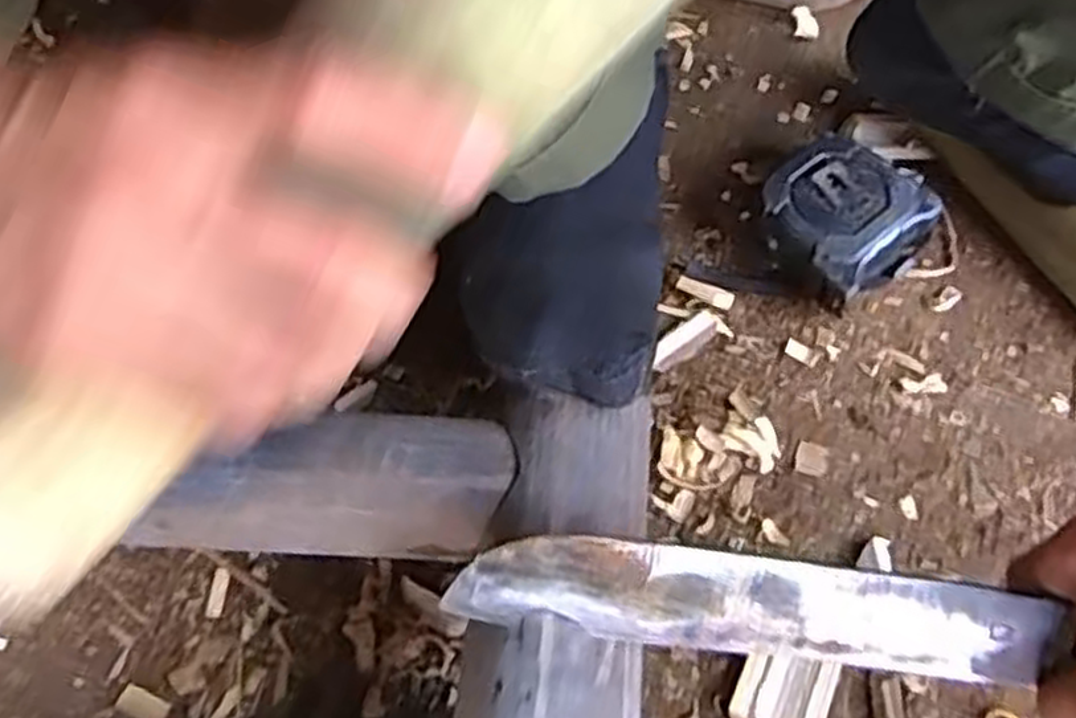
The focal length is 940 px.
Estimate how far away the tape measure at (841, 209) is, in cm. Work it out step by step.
Opposite edges: (795, 280), (908, 168)
Real span ~ 8.8 cm
Apparent span = sqrt((908 - 795)**2 + (280 - 168)**2) = 159 px
Distance from the camera = focal length * real span / apparent span = 940 * 8.8 / 159 = 52.0 cm
